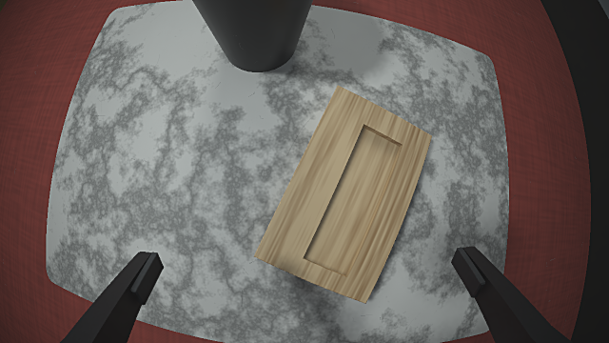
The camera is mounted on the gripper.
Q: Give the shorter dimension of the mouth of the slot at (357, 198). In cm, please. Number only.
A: 3.2
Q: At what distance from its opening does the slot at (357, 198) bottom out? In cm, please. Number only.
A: 0.6
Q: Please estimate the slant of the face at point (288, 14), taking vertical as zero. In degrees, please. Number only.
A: 8
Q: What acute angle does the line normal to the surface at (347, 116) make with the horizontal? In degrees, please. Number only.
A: 90
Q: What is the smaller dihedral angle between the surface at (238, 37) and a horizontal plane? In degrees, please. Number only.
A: 82
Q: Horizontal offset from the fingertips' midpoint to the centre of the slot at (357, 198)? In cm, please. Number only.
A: 4.7
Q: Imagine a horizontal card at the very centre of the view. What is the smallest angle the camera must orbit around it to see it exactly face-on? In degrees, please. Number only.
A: 11
